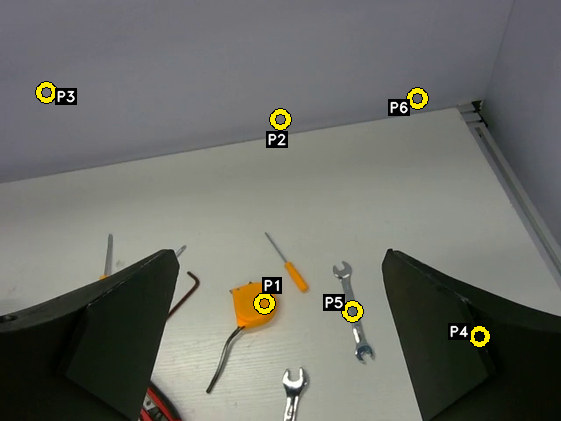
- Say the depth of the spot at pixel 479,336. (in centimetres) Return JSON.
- {"answer_cm": 7.5}
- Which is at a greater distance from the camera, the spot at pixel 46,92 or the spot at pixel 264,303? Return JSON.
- {"answer": "spot at pixel 46,92"}
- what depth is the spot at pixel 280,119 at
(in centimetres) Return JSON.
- {"answer_cm": 69.0}
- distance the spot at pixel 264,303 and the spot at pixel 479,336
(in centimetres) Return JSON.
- {"answer_cm": 39.3}
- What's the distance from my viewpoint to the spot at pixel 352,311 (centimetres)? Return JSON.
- {"answer_cm": 44.0}
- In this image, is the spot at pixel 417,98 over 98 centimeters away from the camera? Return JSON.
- {"answer": false}
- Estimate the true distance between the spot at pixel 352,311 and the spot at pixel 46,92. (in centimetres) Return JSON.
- {"answer_cm": 66.1}
